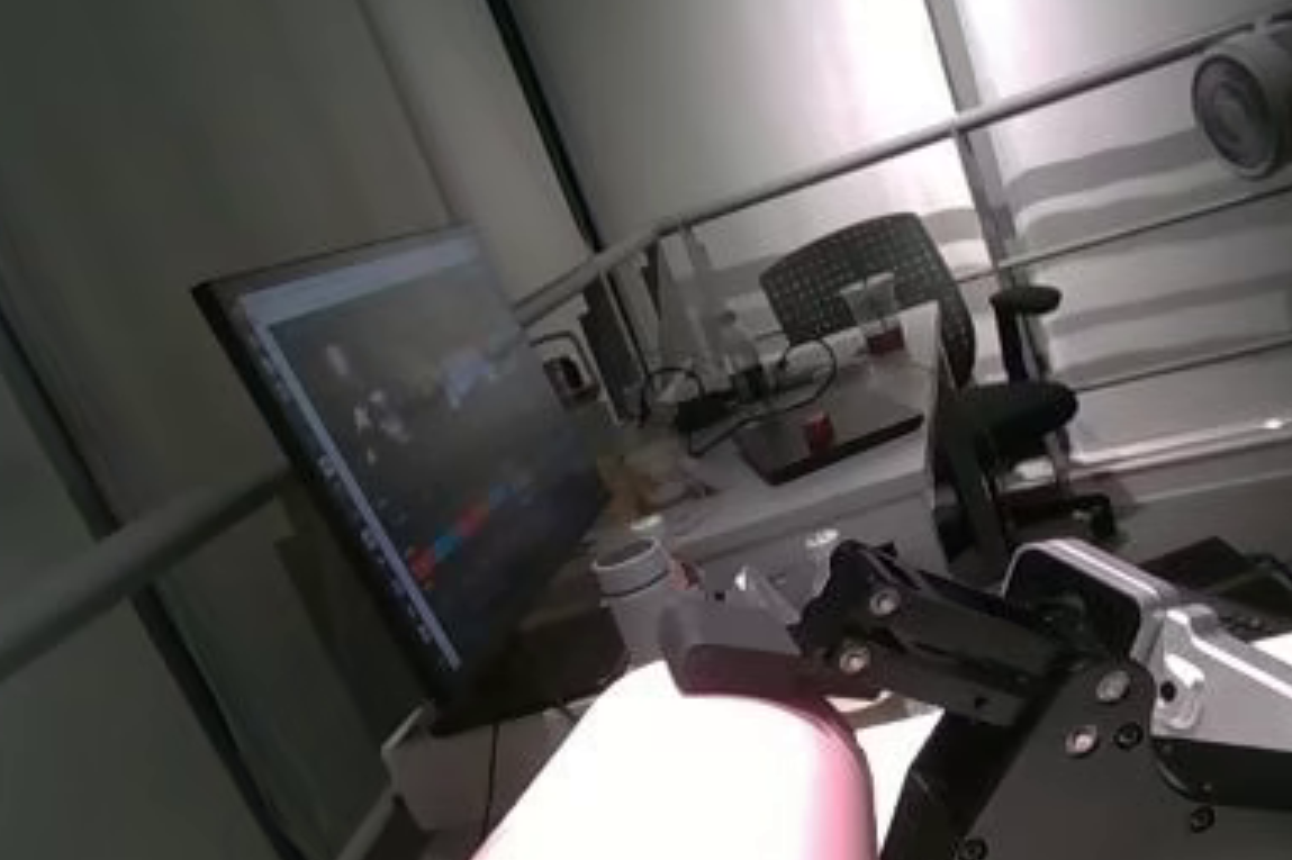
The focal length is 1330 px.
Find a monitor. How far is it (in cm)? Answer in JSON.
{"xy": [392, 453], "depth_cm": 112.4}
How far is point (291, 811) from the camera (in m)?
1.499
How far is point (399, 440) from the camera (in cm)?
114.8
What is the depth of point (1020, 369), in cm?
334.1
